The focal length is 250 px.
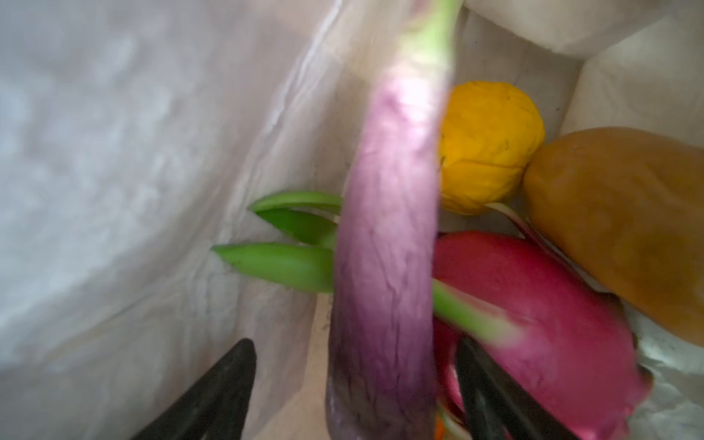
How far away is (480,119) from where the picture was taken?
11.4 cm

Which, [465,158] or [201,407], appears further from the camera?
[465,158]

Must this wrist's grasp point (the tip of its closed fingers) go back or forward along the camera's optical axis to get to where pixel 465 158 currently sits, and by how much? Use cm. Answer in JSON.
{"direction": "forward", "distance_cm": 1.9}

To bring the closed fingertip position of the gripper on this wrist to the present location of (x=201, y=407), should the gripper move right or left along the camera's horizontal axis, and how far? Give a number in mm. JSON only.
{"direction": "left", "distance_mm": 39}

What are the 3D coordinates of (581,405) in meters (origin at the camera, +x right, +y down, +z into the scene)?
(0.077, 0.062, 0.084)

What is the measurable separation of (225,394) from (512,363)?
96mm

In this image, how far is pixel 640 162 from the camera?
8.4cm

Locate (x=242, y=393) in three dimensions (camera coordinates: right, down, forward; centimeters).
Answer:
(-3.9, 5.9, 8.6)

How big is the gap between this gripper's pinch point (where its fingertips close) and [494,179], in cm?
9.4

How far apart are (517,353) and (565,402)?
0.02 metres

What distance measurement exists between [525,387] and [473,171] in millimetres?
80

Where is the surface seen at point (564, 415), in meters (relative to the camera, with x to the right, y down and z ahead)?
(0.070, 0.064, 0.083)

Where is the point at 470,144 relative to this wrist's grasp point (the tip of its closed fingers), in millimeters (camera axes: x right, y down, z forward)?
(54, -79, 19)

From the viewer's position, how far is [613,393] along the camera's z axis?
8.7 centimetres

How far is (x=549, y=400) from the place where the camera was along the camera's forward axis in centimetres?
8.3

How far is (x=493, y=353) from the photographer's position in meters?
0.09

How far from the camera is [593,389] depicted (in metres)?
0.09

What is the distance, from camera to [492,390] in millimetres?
71

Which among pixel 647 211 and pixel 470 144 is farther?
pixel 470 144

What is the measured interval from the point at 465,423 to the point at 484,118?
4.52 inches

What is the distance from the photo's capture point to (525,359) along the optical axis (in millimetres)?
88

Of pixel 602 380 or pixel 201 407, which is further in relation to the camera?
pixel 602 380

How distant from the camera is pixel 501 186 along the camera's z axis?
0.12 m
